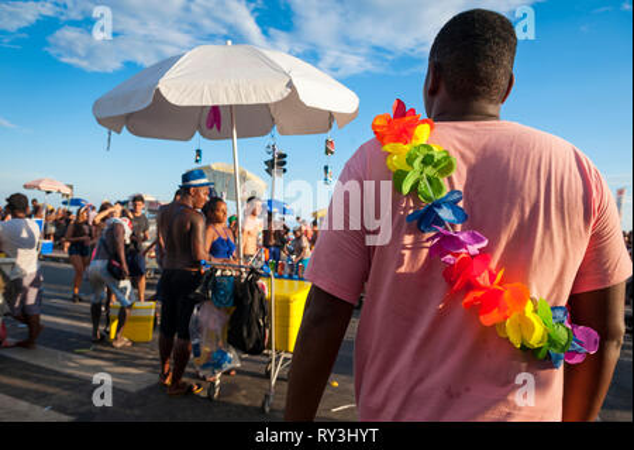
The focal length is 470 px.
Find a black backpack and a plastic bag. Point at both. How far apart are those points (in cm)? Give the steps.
Black backpack: at (248, 318), depth ≈ 349.0 cm
Plastic bag: at (212, 340), depth ≈ 378.9 cm
Gap in the image plane ≈ 41.1 cm
Depth gap = 378.9 − 349.0 = 29.9 cm
Straight-line distance = √(gap in the image plane² + depth gap²) = √(41.1² + 29.9²) = 50.8 cm
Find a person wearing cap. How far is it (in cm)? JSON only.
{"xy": [181, 277], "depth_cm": 381.3}
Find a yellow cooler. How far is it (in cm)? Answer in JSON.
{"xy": [288, 311], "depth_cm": 372.7}
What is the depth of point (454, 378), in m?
1.457
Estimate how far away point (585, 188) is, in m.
1.483
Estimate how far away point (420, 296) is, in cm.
149.5
